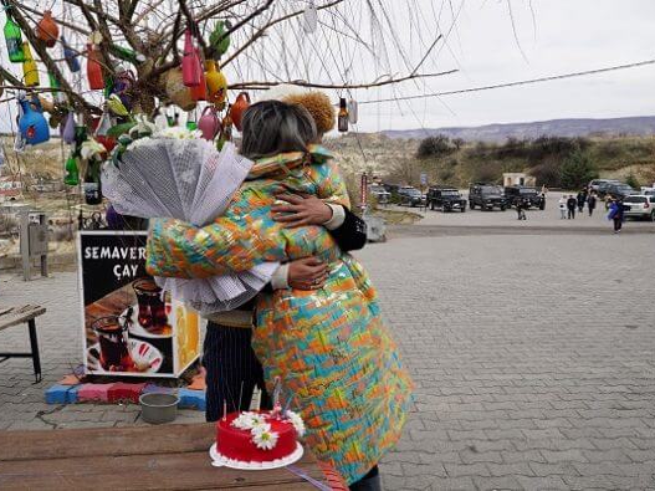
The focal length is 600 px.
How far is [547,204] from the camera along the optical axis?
156 ft

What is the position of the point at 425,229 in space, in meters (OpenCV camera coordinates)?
(4.20, -0.70, 26.12)

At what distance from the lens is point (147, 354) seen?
4.06 meters

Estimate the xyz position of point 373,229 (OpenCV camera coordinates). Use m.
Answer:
(1.47, -0.52, 19.50)

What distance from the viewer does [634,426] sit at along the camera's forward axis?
3918 millimetres

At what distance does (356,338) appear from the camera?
2066mm

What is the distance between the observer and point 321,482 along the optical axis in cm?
157

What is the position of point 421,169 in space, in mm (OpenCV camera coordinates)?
(12523, -10143, 80890)

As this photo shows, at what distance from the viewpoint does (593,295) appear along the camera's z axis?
885 cm

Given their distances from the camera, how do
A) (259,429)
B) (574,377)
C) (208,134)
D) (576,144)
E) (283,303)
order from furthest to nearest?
(576,144) → (574,377) → (208,134) → (283,303) → (259,429)

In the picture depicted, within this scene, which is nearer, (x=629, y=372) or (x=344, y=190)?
(x=344, y=190)

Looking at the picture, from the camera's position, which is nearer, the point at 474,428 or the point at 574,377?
the point at 474,428

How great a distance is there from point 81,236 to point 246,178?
237 centimetres

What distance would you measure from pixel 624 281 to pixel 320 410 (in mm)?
9507

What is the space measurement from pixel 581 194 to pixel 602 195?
865cm

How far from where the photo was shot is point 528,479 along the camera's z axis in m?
3.18

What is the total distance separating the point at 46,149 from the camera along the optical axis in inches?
128

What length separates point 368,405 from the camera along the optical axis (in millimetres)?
2091

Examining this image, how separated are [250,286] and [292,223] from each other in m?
0.26

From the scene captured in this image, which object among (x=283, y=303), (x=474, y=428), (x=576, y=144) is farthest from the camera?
(x=576, y=144)

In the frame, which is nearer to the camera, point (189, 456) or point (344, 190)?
point (189, 456)

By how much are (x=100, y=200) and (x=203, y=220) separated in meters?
1.46

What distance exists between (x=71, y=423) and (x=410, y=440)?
2161 millimetres
